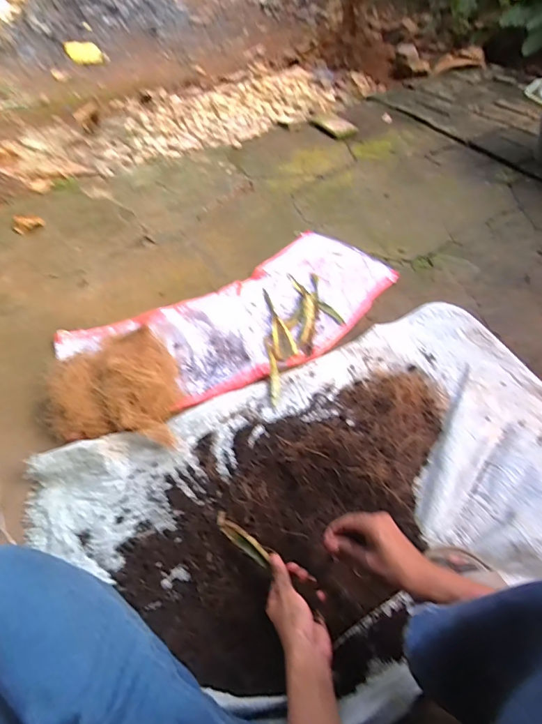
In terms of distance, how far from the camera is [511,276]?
3.355 feet

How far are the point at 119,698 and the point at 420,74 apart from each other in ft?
9.088

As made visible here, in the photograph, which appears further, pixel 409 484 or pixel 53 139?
pixel 53 139

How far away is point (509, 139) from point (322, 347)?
4.343ft

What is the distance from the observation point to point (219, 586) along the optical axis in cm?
57.7

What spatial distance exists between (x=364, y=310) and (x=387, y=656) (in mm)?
648

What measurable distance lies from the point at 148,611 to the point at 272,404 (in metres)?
0.380

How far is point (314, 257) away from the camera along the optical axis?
1.063m

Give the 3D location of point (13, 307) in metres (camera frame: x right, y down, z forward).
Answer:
(-0.676, -0.142, 1.063)

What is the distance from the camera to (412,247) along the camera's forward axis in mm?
1104

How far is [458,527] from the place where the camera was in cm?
61.6

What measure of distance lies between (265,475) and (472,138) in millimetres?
1585

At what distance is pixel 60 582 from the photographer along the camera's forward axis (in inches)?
21.57

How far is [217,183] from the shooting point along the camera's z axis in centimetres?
145.5

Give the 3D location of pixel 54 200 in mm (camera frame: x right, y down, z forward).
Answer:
(-779, -581, 1459)

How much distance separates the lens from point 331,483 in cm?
64.1

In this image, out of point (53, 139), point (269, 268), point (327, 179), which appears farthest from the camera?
point (53, 139)

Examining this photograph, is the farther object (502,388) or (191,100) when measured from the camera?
(191,100)

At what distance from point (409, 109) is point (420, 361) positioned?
5.149 ft

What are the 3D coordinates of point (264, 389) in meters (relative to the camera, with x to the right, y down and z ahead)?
(-0.013, 0.054, 0.792)

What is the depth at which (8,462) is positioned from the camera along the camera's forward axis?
29.85 inches

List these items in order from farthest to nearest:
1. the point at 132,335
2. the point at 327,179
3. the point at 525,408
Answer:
1. the point at 327,179
2. the point at 132,335
3. the point at 525,408

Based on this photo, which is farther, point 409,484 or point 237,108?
point 237,108
